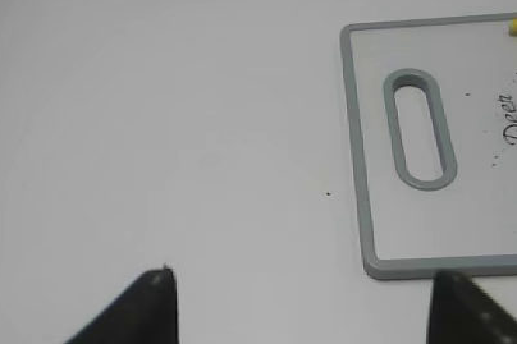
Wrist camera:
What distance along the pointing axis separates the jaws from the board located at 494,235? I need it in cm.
24.1

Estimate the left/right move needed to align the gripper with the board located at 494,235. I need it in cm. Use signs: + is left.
-12.0

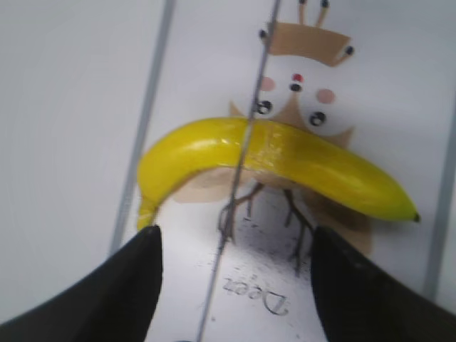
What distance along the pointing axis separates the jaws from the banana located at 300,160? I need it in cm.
10.6

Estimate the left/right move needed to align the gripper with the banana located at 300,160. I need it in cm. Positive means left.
-4.1

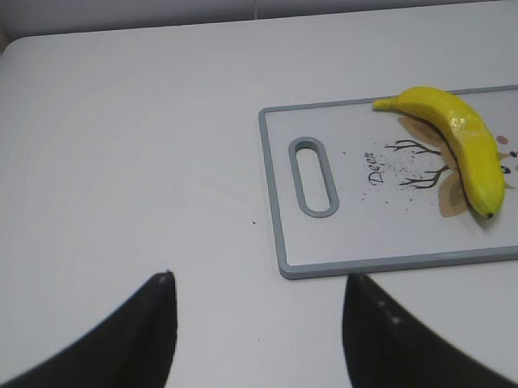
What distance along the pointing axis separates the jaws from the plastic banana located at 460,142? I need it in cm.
31.9

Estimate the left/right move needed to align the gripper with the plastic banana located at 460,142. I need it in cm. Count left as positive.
-20.5

